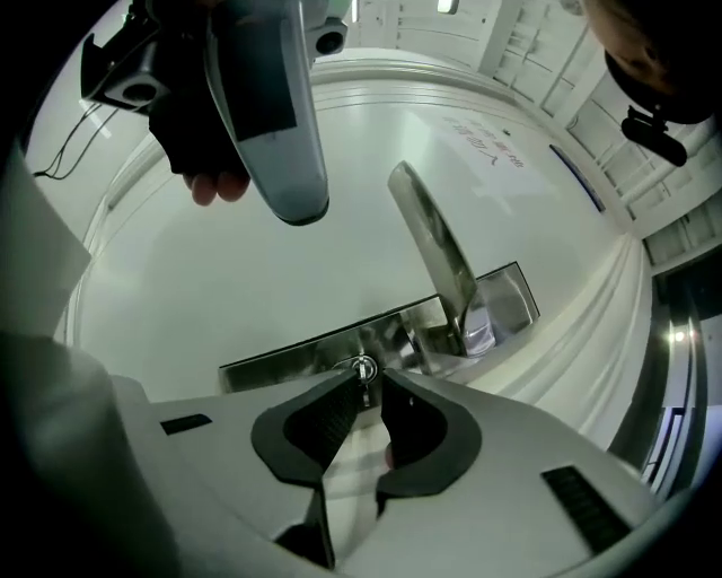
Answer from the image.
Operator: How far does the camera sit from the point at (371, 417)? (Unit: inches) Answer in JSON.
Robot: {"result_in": 4.6}
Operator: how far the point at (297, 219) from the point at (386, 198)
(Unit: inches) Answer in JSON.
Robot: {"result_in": 5.7}
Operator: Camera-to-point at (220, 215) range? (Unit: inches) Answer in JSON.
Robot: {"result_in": 6.9}
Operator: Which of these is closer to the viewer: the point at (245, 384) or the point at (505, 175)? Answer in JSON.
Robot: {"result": "point at (245, 384)"}
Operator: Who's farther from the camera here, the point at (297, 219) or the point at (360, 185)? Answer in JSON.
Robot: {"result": "point at (360, 185)"}
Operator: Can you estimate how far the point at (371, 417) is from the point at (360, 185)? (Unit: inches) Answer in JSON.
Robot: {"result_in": 9.2}
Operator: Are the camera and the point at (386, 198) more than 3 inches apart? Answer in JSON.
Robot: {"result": true}
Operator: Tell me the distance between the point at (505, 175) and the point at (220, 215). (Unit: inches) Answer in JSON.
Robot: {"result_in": 17.1}
